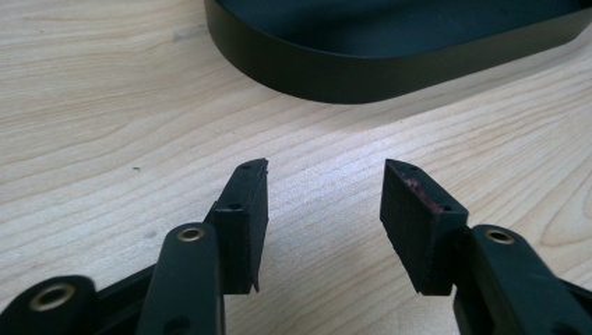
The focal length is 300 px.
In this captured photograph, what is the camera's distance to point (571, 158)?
0.15 meters

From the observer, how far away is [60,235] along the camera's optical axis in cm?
10.9

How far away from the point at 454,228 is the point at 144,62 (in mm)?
162

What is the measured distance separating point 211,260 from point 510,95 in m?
0.19

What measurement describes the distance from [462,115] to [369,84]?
0.06 meters

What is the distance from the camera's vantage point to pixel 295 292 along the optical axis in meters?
0.11

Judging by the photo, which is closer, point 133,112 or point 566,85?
point 133,112

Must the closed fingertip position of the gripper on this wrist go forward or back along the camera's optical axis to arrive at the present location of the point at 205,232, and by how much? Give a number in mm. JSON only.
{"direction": "back", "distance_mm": 44}

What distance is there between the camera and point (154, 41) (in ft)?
0.55

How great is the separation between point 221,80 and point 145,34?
0.184 feet

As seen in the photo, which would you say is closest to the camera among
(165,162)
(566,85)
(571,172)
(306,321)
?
(306,321)

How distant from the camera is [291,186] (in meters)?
0.13

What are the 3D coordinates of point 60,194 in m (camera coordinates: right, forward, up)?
(-0.091, 0.117, -0.010)

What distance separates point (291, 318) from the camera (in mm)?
103

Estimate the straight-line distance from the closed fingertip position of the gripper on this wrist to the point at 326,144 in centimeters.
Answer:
3.5

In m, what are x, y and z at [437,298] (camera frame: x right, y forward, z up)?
(0.052, 0.110, -0.048)

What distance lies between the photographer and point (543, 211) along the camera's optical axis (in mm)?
136

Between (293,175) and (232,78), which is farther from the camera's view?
(232,78)

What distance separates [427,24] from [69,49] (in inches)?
8.42

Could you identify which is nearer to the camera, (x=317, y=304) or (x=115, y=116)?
(x=317, y=304)

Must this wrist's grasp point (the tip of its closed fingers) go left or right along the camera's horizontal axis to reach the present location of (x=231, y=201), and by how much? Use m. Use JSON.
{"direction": "left", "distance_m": 0.026}

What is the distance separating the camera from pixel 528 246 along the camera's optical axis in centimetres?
6.3

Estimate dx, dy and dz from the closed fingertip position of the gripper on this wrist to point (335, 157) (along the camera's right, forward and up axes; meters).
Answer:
(0.009, 0.026, 0.012)

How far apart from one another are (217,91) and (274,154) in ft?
0.15

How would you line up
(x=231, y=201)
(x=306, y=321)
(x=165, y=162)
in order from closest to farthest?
(x=231, y=201) < (x=306, y=321) < (x=165, y=162)

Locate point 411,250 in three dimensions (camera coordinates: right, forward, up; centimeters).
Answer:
(3.1, 8.1, -2.2)

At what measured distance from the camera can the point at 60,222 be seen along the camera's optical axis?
111 mm
